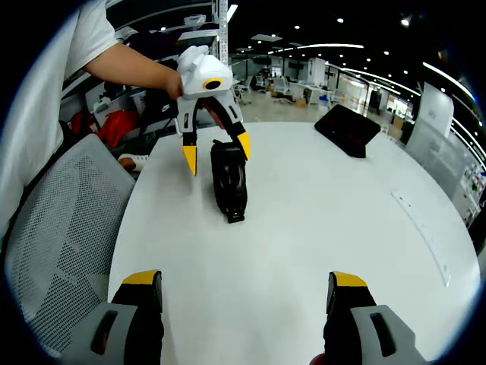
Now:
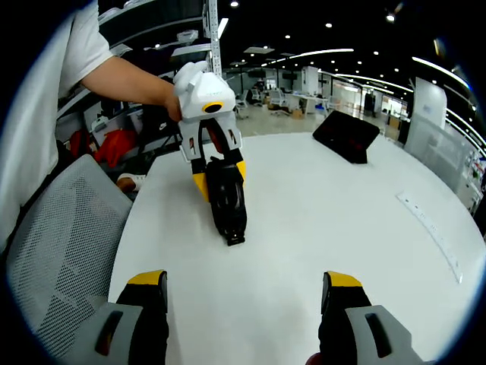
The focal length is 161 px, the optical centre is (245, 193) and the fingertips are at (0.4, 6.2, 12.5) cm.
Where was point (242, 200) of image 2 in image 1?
[244, 180]
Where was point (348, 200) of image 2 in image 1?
[345, 191]
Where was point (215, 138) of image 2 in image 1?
[216, 116]
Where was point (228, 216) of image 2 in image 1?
[229, 195]
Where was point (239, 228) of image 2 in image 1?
[240, 207]
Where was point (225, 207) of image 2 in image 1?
[228, 187]
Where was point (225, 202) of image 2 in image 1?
[228, 182]
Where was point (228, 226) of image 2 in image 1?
[230, 204]
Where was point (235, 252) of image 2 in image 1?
[234, 230]
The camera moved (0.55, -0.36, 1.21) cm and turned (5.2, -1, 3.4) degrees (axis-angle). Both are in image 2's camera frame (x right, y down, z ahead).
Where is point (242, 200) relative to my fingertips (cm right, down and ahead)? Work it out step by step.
Match in image 1: (244, 180)
Lens distortion: small
Without the rotation = (244, 180) rotated by (-5.2, 1, -3.4) degrees = (246, 195)
Shift in y = 195 − 200 = -5 px, too small to triangulate
Estimated depth ≈ 20.3 cm
Right of the camera = (x − centre x) × depth / focal length = (242 − 245) × 20.3 / 161 = -0.4 cm
Down from the camera = (y − centre y) × depth / focal length = (200 − 193) × 20.3 / 161 = 0.9 cm
From the fingertips = (right, down, depth) − fingertips = (-0.4, 0.9, 20.3) − (0.4, 6.2, 12.5) = (-0.8, -5.3, 7.8) cm
Between the fingers? no
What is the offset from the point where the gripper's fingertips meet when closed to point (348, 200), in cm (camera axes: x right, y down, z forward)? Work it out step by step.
Match in image 1: (345, 191)
Lens distortion: too large to triangulate
Estimated depth ≈ 25.3 cm
Right of the camera ≈ 19.2 cm
Down from the camera ≈ 1.2 cm
From the fingertips = (right, down, depth) − fingertips = (19.2, 1.2, 25.3) − (0.4, 6.2, 12.5) = (18.8, -5.0, 12.8) cm
Between the fingers? no
